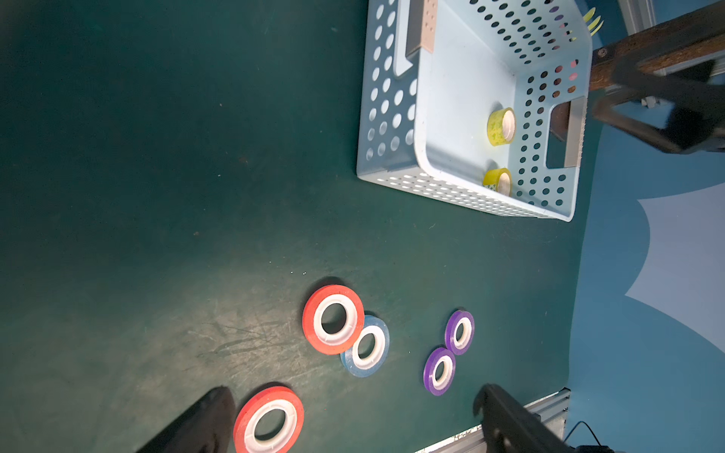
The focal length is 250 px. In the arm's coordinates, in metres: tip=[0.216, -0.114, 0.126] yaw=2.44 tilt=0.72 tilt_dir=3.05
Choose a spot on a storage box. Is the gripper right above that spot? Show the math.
Storage box: pixel (392, 117)
Spot straight below the gripper: (268, 300)
Gap right in the picture ≈ 0.072 m
Gap up in the picture ≈ 0.122 m
Picture right, in the arm's axes = (cos(yaw), sin(yaw)) = (cos(2.44), sin(2.44)) = (-0.764, 0.645)
Picture up, in the arm's axes = (-sin(yaw), cos(yaw)) = (-0.645, -0.764)
Move = gap right · picture right + gap up · picture up = 0.072 · (-0.764, 0.645) + 0.122 · (-0.645, -0.764) = (-0.134, -0.047) m
New position = tip + move = (0.216, -0.114) + (-0.134, -0.047) = (0.082, -0.161) m
Distance to move = √((-0.134)² + (-0.047)²) = 0.142 m
Lined up (within 0.02 m)? 0.142 ≥ 0.02, so no
